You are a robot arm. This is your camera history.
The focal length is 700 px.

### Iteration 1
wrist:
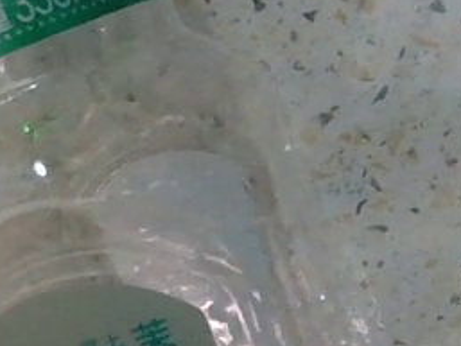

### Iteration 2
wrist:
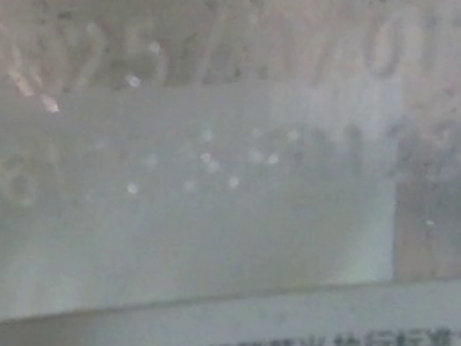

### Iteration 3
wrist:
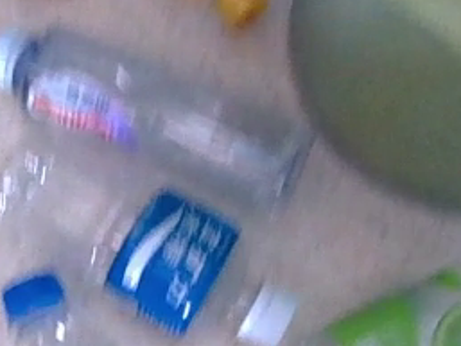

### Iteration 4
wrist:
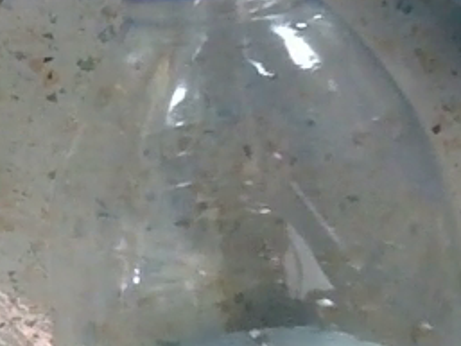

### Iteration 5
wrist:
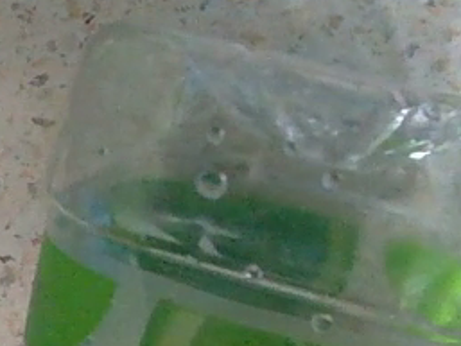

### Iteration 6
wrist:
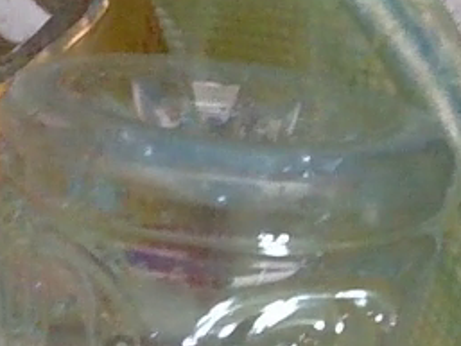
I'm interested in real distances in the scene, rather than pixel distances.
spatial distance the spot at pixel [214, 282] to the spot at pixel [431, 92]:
0.05 metres.
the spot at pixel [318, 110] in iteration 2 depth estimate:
0.15 metres.
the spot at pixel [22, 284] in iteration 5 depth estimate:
0.13 metres.
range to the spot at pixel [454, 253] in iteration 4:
0.16 metres.
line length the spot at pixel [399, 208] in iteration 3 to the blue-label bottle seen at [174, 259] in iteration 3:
0.15 metres.
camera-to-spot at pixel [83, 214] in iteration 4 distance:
0.13 metres.
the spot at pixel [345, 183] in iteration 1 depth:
0.13 metres.
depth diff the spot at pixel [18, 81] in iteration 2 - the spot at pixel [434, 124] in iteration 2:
-0.02 metres.
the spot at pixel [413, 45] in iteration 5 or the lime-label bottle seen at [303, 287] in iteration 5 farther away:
The spot at pixel [413, 45] in iteration 5.
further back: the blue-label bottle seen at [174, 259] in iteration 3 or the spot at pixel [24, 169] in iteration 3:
The spot at pixel [24, 169] in iteration 3.
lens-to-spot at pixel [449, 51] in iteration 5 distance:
0.11 metres.
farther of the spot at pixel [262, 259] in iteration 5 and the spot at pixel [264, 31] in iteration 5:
The spot at pixel [264, 31] in iteration 5.
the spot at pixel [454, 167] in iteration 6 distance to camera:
0.10 metres.
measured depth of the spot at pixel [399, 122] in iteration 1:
0.13 metres.
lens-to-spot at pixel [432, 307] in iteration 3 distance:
0.34 metres.
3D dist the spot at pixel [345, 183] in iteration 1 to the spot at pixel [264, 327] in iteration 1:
0.05 metres.
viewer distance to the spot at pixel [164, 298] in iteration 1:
0.08 metres.
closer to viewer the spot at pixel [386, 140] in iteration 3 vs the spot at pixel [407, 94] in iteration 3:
The spot at pixel [407, 94] in iteration 3.
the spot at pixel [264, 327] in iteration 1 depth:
0.08 metres.
